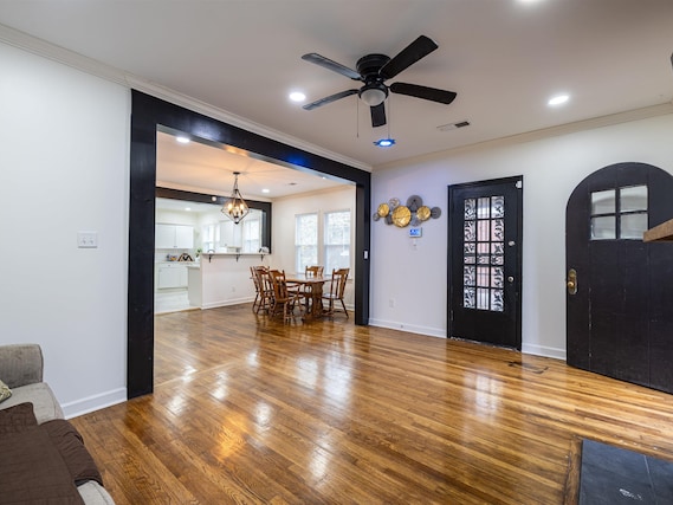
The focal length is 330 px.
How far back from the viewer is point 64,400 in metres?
2.37

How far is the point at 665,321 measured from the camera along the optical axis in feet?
9.71

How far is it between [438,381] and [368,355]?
962 millimetres

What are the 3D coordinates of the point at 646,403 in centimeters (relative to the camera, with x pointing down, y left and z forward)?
(121, -248, 269)

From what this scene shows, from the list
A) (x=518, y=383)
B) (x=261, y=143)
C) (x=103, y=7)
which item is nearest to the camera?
(x=103, y=7)

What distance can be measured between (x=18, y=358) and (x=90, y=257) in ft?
2.85

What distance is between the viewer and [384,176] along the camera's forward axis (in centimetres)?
541

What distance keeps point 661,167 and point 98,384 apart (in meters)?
5.32

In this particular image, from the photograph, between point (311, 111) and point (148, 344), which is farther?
point (311, 111)

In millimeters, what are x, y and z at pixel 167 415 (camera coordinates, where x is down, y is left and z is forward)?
(1188, 1234, 2404)

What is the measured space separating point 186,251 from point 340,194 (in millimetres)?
6452

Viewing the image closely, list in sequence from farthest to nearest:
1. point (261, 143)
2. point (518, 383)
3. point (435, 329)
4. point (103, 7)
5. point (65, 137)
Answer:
point (435, 329) → point (261, 143) → point (518, 383) → point (65, 137) → point (103, 7)

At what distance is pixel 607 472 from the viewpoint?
5.85 ft

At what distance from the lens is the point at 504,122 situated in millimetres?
3666

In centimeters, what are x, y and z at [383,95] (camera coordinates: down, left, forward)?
(-118, -35, 250)

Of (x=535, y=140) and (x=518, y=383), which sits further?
(x=535, y=140)

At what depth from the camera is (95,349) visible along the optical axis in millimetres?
2522

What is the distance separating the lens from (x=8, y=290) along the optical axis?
85.2 inches

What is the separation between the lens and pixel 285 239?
839 centimetres

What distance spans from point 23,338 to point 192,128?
2114 mm

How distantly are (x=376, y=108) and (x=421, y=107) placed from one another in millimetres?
846

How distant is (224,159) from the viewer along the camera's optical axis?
5114 mm

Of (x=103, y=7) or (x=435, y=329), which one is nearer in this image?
(x=103, y=7)
